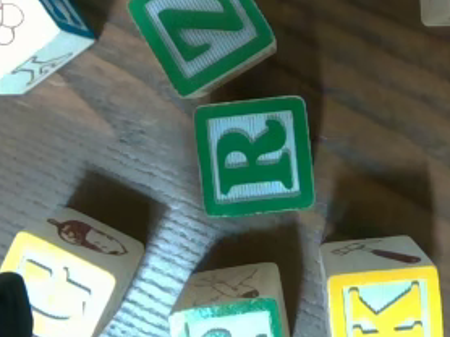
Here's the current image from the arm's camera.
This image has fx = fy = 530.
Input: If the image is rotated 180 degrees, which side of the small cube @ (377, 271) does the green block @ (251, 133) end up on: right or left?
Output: right
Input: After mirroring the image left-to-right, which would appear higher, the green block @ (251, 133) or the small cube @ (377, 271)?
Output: the green block
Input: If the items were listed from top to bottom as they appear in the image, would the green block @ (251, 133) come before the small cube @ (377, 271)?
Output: yes
